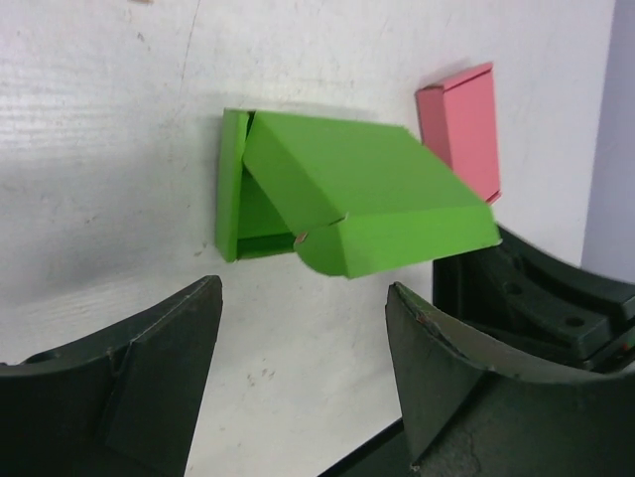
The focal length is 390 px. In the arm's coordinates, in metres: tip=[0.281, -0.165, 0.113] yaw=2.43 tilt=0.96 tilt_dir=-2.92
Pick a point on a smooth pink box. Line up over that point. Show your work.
Smooth pink box: pixel (457, 109)
Spot straight below the gripper: (196, 249)
Offset right in the picture ≈ 0.220 m
Offset up in the picture ≈ 0.099 m
Picture right, in the arm's axes = (cos(yaw), sin(yaw)) = (cos(2.43), sin(2.43)) = (-0.757, 0.653)
Picture up, in the arm's axes = (-sin(yaw), cos(yaw)) = (-0.653, -0.757)
Move = offset right × picture right + offset up × picture up = 0.220 × (-0.757, 0.653) + 0.099 × (-0.653, -0.757) = (-0.231, 0.069) m
Goal = tip + move = (0.281, -0.165) + (-0.231, 0.069) = (0.050, -0.096) m
Length of the move = √((-0.231)² + 0.069²) = 0.241 m
Lined up already (within 0.02 m)? 0.241 ≥ 0.02, so no
